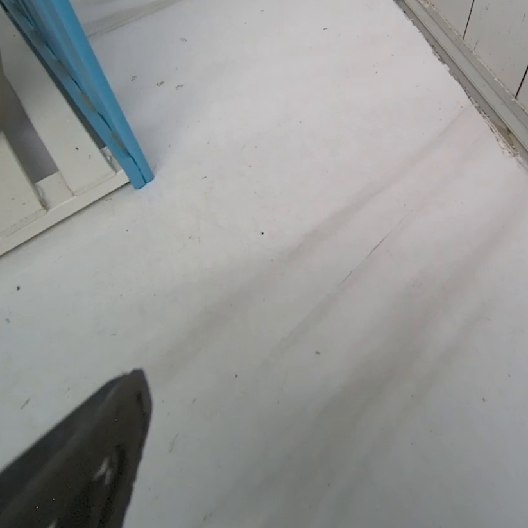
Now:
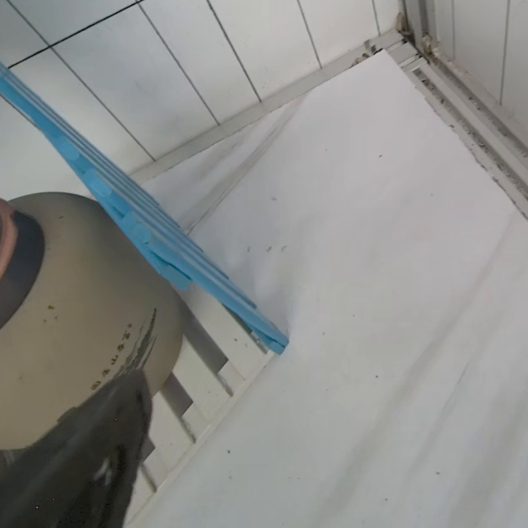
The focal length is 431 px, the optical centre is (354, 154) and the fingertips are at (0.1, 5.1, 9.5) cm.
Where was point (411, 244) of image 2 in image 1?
[341, 110]
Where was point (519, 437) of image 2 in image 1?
[435, 326]
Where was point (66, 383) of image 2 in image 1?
out of view
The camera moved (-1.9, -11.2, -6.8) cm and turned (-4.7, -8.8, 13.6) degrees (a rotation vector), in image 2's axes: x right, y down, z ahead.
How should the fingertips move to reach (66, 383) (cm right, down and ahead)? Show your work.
Same point in image 1: out of view, so can't triangulate
Depth by eye ≈ 20.6 cm
Right of the camera ≈ -13.8 cm
Down from the camera ≈ 10.2 cm
From the fingertips = (right, down, depth) − fingertips = (-13.8, 10.2, 20.6) − (0.1, 5.1, 9.5) = (-13.9, 5.1, 11.1) cm
Would the fingertips close on that exact spot? no
